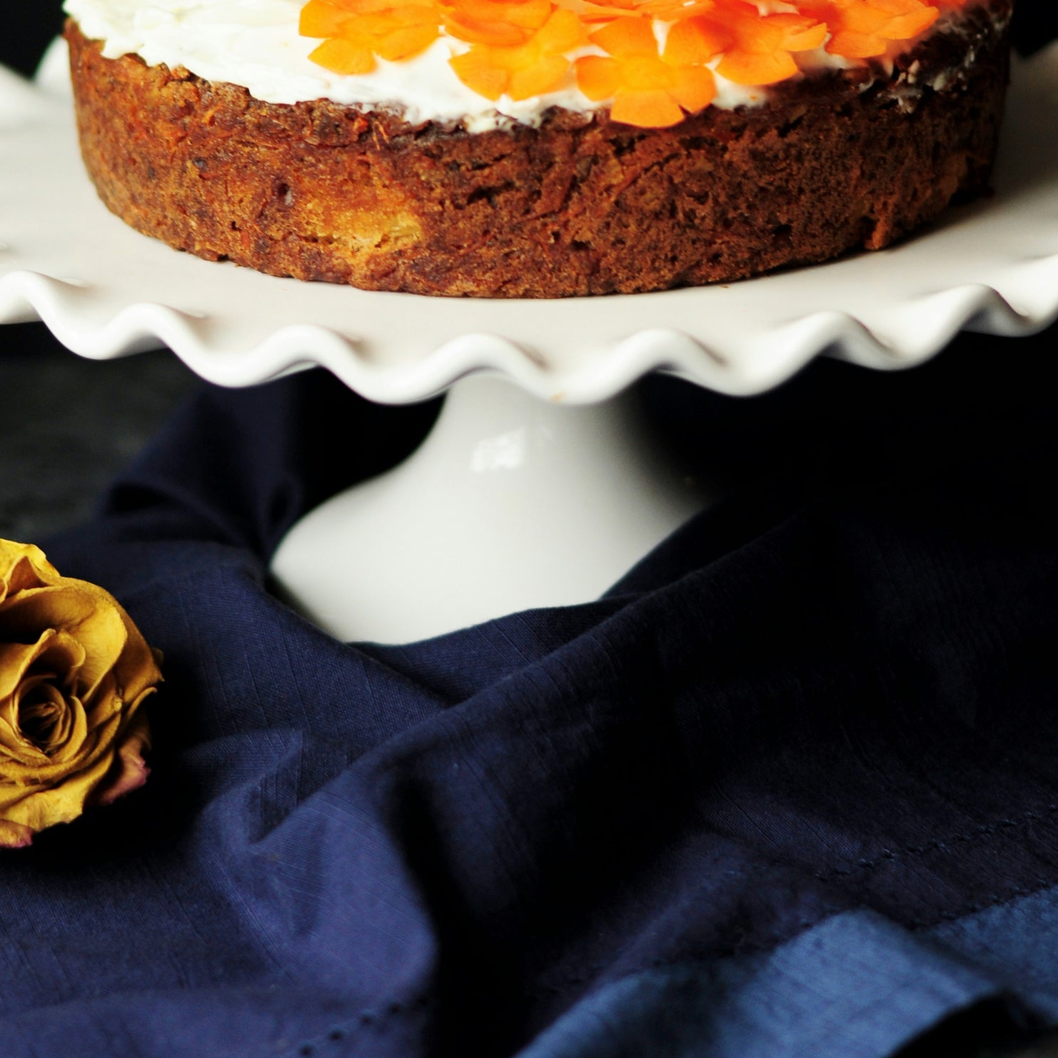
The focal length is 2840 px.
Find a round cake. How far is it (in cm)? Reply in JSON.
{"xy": [539, 52], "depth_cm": 63.0}
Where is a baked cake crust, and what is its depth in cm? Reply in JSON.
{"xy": [545, 174], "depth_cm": 64.5}
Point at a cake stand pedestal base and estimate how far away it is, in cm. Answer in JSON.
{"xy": [489, 518], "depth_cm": 73.1}
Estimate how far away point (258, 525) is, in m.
0.789
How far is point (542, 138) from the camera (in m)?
0.642
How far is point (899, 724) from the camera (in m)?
0.678
